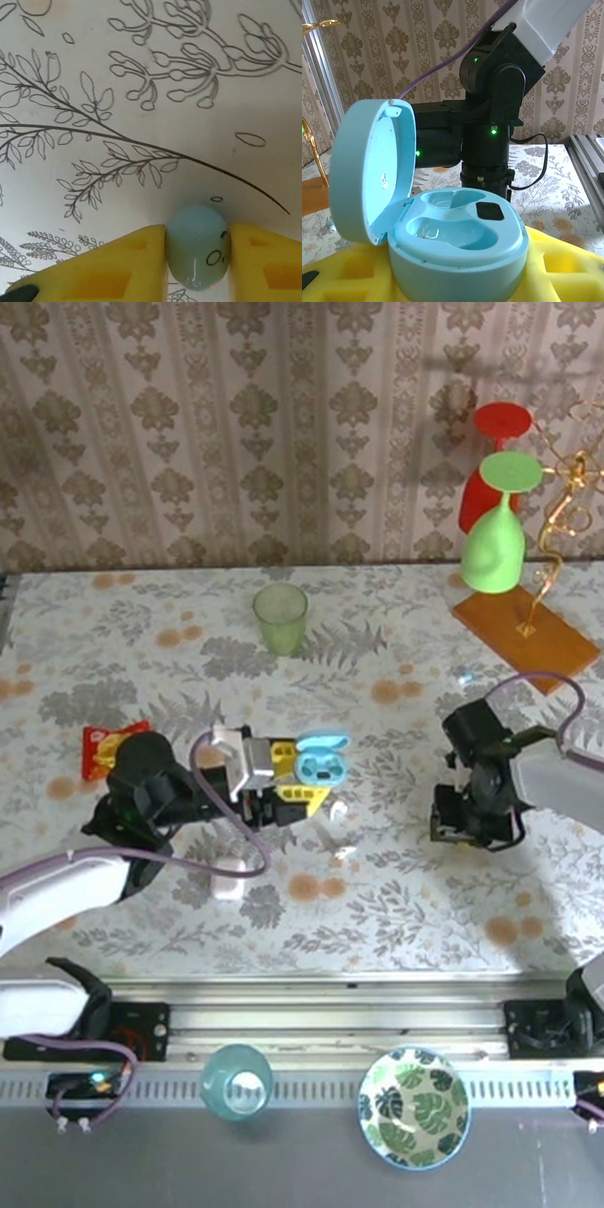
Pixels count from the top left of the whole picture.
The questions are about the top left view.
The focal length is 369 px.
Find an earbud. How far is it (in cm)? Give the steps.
Pixel: (198, 242)
Opposite edges: (198, 204), (198, 291)
Size in the image = 291 − 204 = 87 px
Physical size ≈ 2.0 cm
Depth = focal length × physical size ÷ size in the image = 369 × 2.0 ÷ 87 = 8.5 cm
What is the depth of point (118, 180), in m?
0.098
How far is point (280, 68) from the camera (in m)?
0.076
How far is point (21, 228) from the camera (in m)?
0.116
